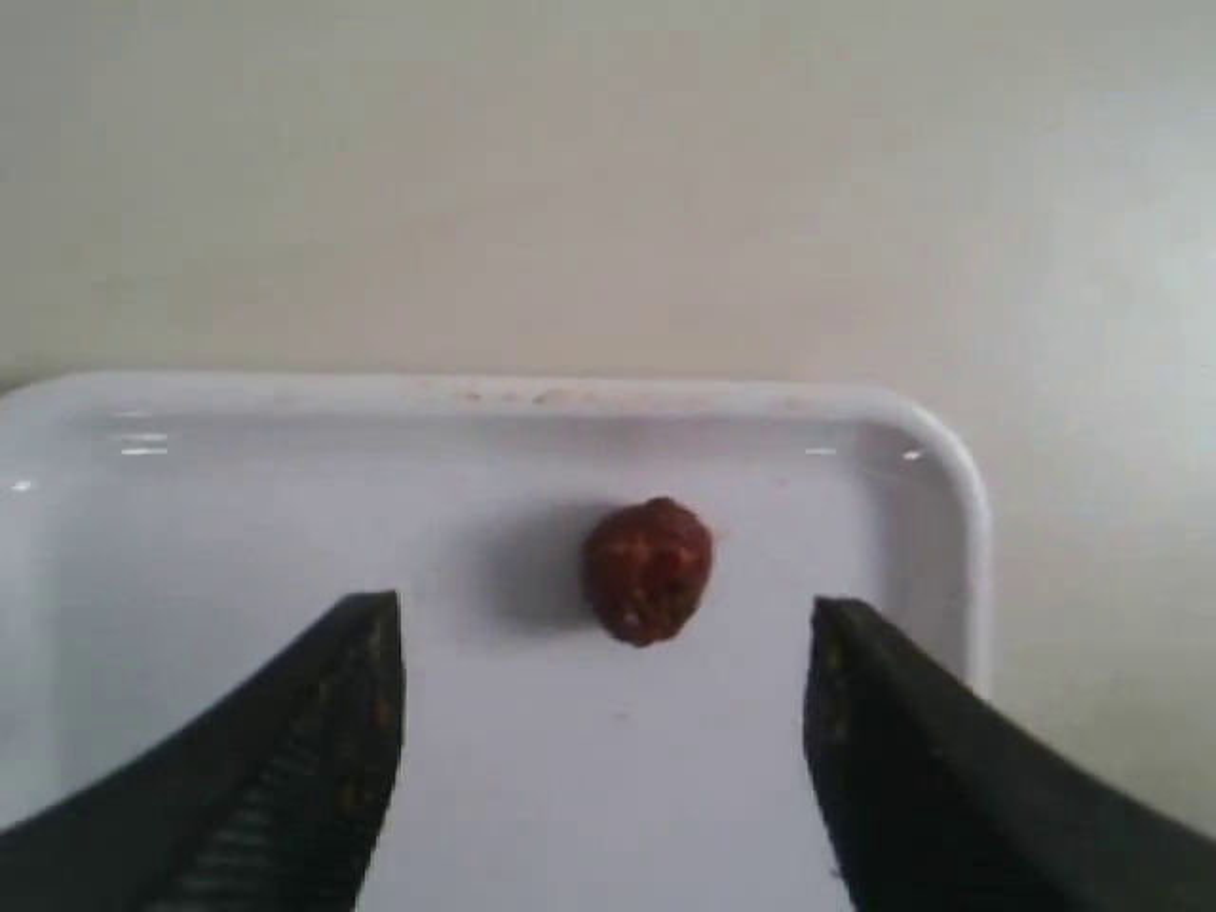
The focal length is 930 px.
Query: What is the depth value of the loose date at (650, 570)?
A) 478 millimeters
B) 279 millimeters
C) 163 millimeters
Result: C
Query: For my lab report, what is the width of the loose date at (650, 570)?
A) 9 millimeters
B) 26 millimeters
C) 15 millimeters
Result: B
